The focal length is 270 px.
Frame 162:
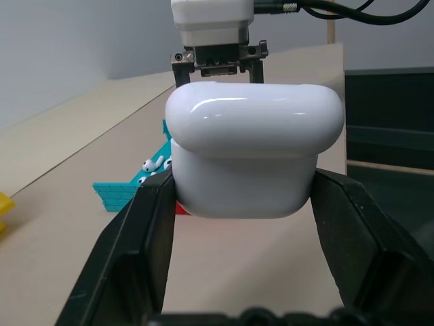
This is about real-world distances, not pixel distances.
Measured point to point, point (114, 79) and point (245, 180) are 102 cm apart.
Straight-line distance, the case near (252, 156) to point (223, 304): 11 cm.
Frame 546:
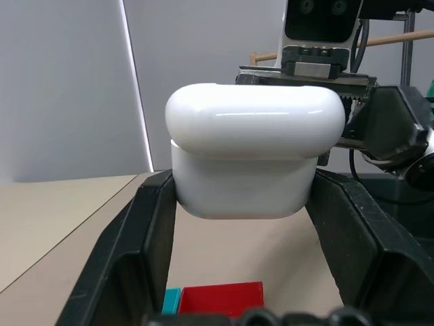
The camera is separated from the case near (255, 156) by 8 cm.
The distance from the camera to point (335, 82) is 14 cm.
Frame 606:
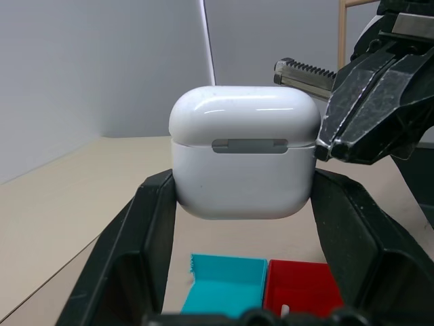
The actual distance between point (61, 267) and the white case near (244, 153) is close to 33 cm.
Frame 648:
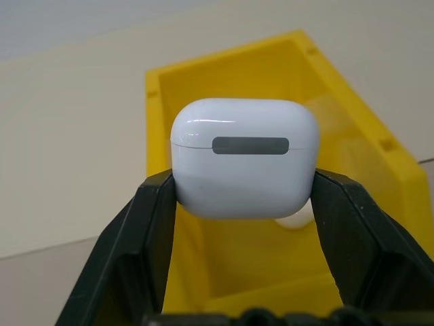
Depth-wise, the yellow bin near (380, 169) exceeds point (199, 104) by 3 cm.
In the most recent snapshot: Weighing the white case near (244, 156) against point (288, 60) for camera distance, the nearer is the white case near (244, 156).
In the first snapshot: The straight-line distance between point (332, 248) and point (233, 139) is 4 cm.
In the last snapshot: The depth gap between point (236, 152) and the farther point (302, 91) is 9 cm.
